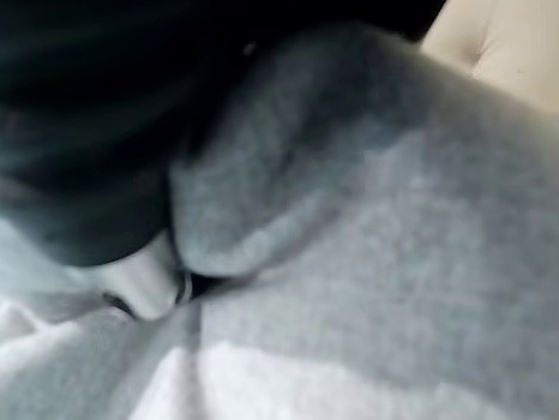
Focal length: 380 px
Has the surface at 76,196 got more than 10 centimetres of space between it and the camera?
no
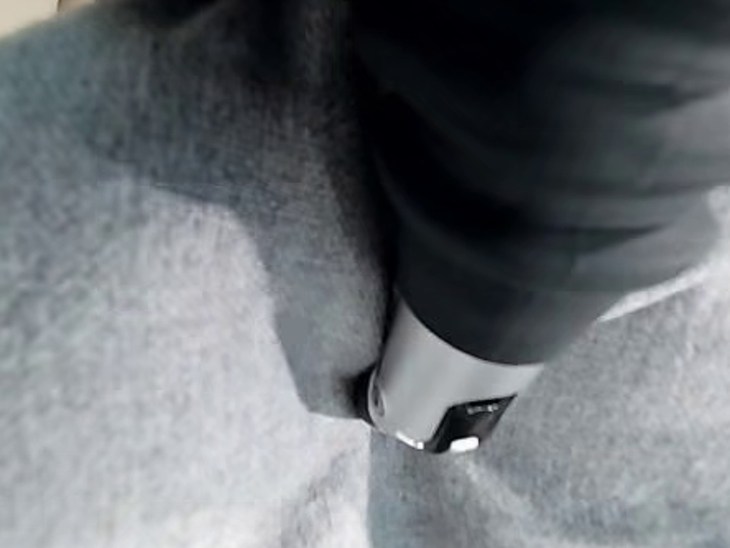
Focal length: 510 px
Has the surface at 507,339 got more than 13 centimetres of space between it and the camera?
no
